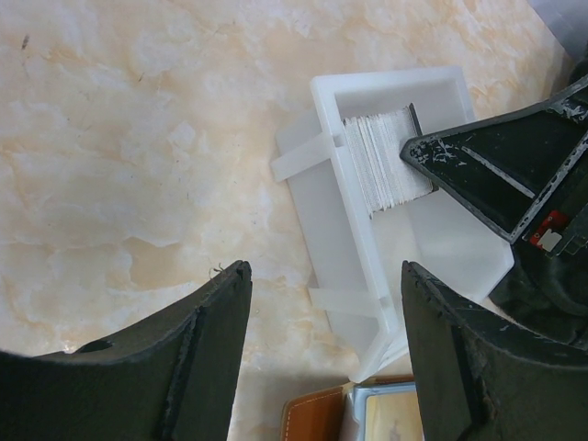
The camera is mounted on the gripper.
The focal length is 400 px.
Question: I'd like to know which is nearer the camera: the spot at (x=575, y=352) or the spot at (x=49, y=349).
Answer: spot at (x=575, y=352)

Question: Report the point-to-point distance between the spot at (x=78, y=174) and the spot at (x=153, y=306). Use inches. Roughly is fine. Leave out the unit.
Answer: 3

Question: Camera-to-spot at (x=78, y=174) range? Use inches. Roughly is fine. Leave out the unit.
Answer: 9

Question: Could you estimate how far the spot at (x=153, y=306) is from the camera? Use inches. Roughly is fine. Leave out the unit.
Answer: 9

